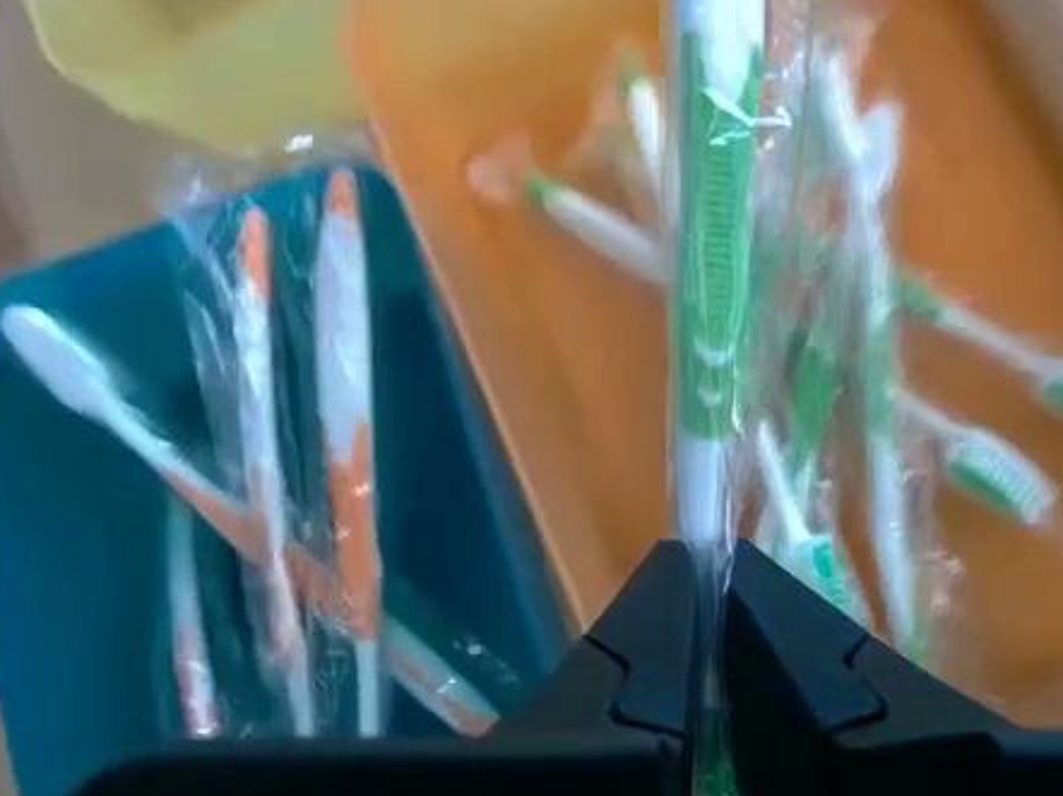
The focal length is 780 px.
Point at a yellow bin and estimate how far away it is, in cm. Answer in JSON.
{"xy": [222, 70], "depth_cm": 20.6}
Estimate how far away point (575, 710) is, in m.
0.060
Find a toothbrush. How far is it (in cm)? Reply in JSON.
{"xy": [253, 287], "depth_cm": 17.9}
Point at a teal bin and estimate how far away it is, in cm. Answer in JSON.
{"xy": [56, 494], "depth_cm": 20.8}
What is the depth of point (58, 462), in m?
0.211
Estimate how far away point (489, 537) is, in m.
0.227
